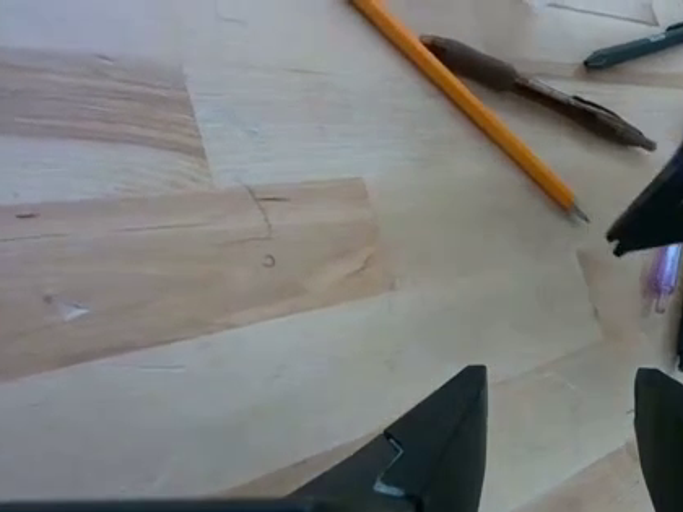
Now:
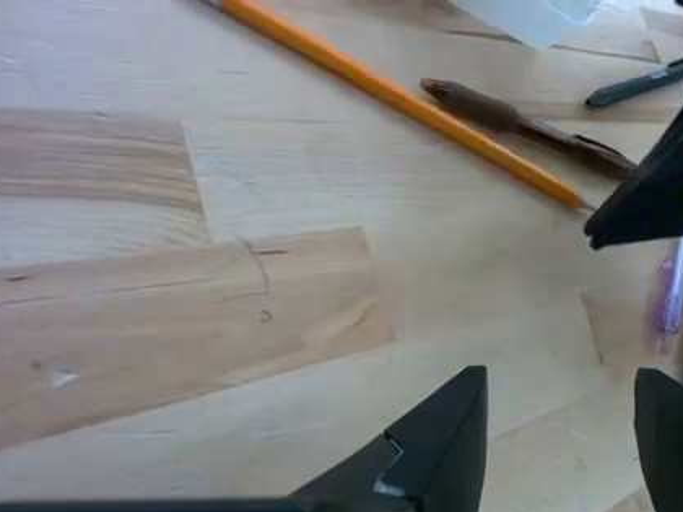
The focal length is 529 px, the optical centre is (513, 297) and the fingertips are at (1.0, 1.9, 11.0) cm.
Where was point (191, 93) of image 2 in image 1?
[192, 40]
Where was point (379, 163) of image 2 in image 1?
[380, 116]
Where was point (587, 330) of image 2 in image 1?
[583, 287]
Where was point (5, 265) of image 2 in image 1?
[14, 203]
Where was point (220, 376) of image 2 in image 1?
[226, 316]
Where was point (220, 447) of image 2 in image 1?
[227, 384]
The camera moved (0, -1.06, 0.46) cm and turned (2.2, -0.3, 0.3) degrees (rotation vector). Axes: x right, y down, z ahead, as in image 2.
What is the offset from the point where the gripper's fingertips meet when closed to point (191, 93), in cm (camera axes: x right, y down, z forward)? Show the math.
Same point in image 1: (192, 40)
Lens distortion: small
Corrected for the turn = (192, 40) rotated by (-2.2, 0.3, -0.3) degrees = (200, 67)
Disparity in y = 67 - 93 = -26 px
Pixels from centre = 67 - 297 = -230 px
Depth = (focal length × move down - pixels from centre × move ahead) / disparity = (529 × (-1.06) - (-230) × 0.46) / (-26) = (-560.74 - (-105.8)) / (-26) = -454.94 / (-26) = 17.5 cm
Right of the camera ≈ -10.8 cm
Down from the camera ≈ -6.9 cm
From the fingertips = (right, down, depth) - fingertips = (-10.8, -6.9, 17.5) - (1.0, 1.9, 11.0) = (-11.8, -8.8, 6.5) cm
Would closing now pinch that exact spot? no
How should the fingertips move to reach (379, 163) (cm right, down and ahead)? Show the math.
Same point in image 1: (380, 116)
Lens distortion: small
Corrected for the turn = (380, 116) rotated by (-2.2, 0.3, -0.3) degrees = (384, 139)
Disparity in y = 139 - 163 = -24 px
Pixels from centre = 139 - 297 = -158 px
Depth = (focal length × move down - pixels from centre × move ahead) / disparity = (529 × (-1.06) - (-158) × 0.46) / (-24) = (-560.74 - (-72.68)) / (-24) = -488.06 / (-24) = 20.3 cm
Right of the camera = (x - centre x) × depth / focal length = (379 - 513) × 20.3 / 529 = -5.1 cm
Down from the camera = (y - centre y) × depth / focal length = (163 - 297) × 20.3 / 529 = -5.1 cm
From the fingertips = (right, down, depth) - fingertips = (-5.1, -5.1, 20.3) - (1.0, 1.9, 11.0) = (-6.1, -7.0, 9.3) cm
Would closing now pinch that exact spot? no
